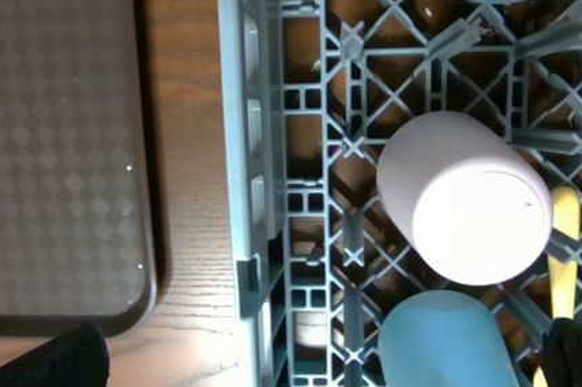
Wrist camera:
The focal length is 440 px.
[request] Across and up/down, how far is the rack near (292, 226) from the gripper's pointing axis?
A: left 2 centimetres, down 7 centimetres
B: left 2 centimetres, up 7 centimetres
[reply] A
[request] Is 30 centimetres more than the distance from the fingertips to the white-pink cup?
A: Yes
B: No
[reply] A
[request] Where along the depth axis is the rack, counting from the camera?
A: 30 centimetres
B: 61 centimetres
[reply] A
